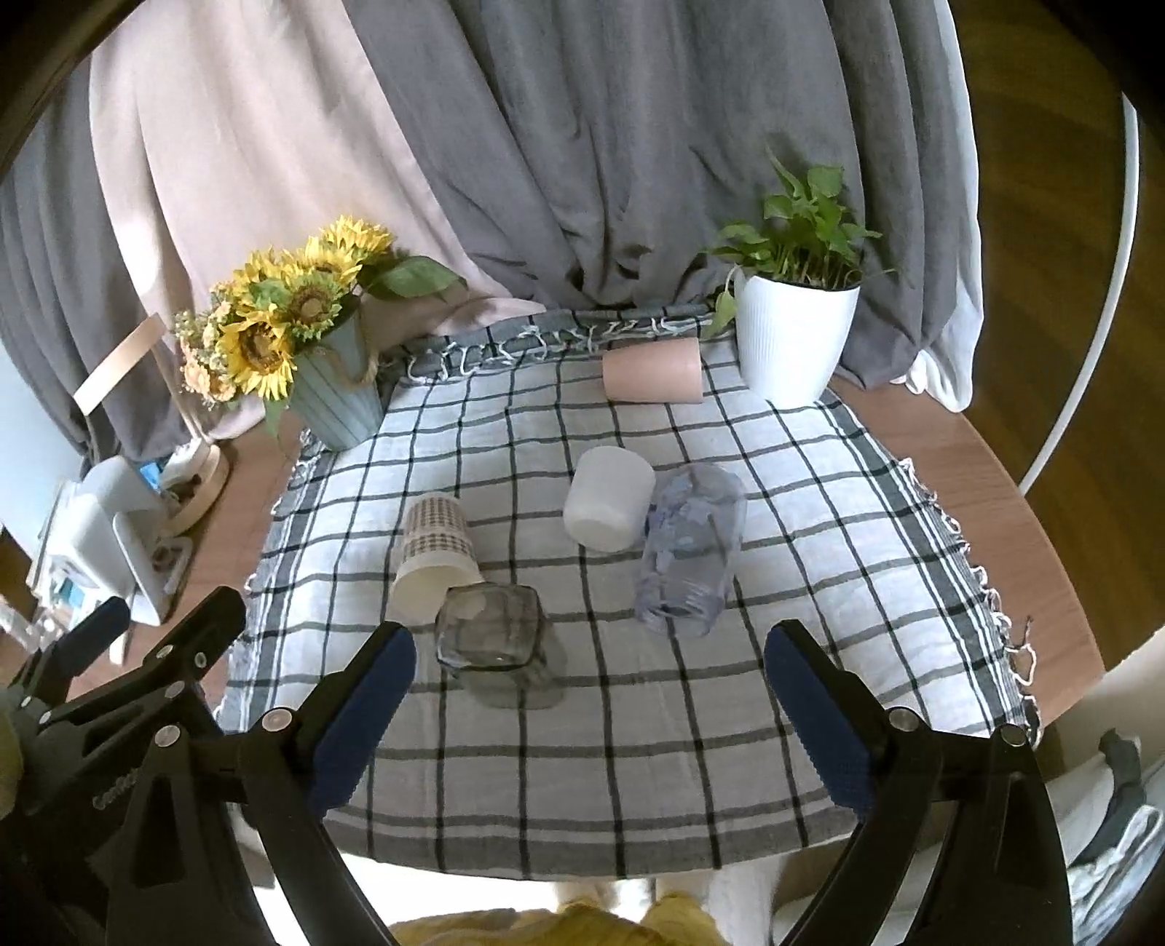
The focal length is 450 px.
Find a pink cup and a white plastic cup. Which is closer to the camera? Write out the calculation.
Pink cup: at (653, 373), depth ≈ 46.3 cm
White plastic cup: at (609, 495), depth ≈ 34.1 cm
Compare the depths: 34.1 < 46.3
Answer: white plastic cup
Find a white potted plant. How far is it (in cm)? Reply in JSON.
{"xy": [793, 335], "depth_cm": 40.2}
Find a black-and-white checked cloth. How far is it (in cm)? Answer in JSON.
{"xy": [655, 728], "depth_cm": 27.3}
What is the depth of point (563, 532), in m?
0.394
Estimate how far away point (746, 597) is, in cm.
33.0
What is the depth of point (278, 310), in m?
0.314
